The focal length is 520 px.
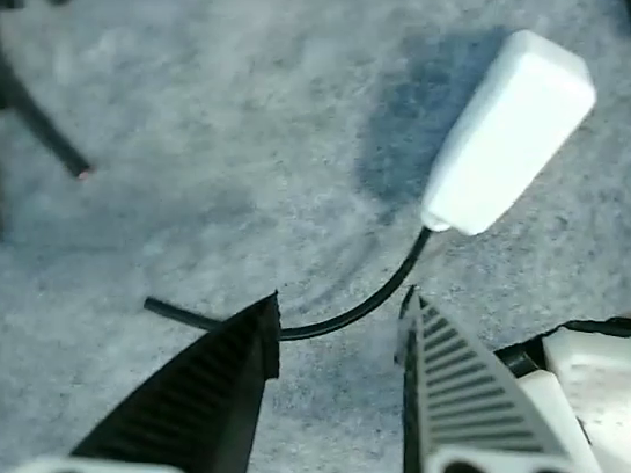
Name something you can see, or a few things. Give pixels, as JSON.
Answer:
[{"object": "cord", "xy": [362, 311]}]

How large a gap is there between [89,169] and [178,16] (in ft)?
0.217

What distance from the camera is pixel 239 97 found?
19.4 cm

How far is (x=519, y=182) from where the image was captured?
0.189 meters

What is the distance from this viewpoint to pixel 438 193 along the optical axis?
19.1 cm

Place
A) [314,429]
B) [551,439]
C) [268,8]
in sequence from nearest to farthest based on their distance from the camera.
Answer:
[551,439]
[268,8]
[314,429]

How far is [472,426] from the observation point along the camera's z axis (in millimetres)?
85

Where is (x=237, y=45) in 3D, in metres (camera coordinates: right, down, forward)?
(-0.027, -0.067, 0.186)

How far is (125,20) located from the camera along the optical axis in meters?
0.176

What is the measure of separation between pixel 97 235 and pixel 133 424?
14.1 cm

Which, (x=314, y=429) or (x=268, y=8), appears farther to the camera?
(x=314, y=429)

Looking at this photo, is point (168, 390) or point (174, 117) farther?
point (174, 117)

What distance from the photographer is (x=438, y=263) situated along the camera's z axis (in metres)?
0.233

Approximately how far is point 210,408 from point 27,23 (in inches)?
5.95

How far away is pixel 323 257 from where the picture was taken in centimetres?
22.6

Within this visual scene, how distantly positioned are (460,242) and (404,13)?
9.8 centimetres

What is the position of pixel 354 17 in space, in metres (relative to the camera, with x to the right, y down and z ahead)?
(0.014, -0.077, 0.185)

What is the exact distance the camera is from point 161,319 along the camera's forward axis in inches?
9.21
